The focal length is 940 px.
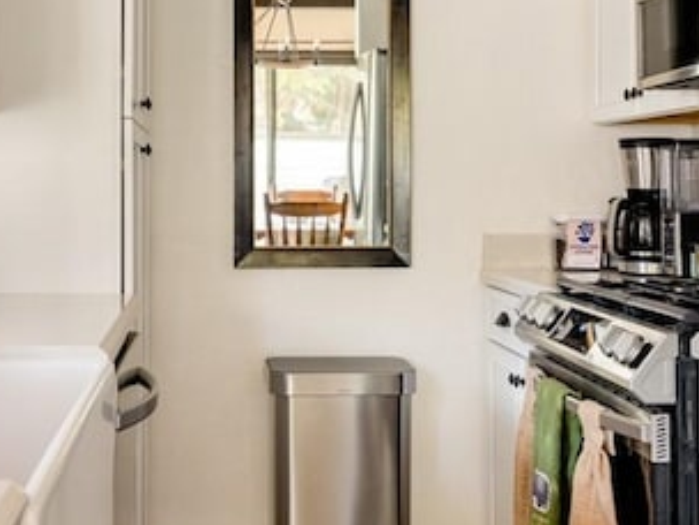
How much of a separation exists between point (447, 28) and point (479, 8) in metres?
0.13

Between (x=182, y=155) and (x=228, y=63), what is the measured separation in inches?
13.1

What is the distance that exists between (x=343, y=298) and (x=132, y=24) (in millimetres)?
1184

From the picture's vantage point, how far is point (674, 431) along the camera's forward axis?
185cm

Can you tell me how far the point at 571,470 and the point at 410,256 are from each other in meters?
1.03

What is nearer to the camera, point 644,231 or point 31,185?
point 31,185

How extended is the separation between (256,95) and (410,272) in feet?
2.50

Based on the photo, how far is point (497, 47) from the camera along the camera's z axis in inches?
122

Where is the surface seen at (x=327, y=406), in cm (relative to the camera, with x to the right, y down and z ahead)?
(-7, 42, 279)

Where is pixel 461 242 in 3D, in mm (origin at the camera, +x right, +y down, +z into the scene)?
(356, -67, 3123)

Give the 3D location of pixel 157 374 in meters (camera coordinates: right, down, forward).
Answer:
(-0.62, 0.36, 2.97)

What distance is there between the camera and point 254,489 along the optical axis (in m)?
3.06

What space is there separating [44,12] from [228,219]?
0.98 m

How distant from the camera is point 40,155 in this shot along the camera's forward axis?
2.26 metres

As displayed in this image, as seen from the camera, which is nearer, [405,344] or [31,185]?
[31,185]

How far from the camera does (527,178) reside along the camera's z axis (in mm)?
3145

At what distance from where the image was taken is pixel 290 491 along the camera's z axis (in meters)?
2.79

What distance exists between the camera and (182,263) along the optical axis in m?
2.98

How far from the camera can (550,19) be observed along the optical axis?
10.3 feet

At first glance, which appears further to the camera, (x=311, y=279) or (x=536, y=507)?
(x=311, y=279)

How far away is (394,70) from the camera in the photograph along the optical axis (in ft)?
9.99
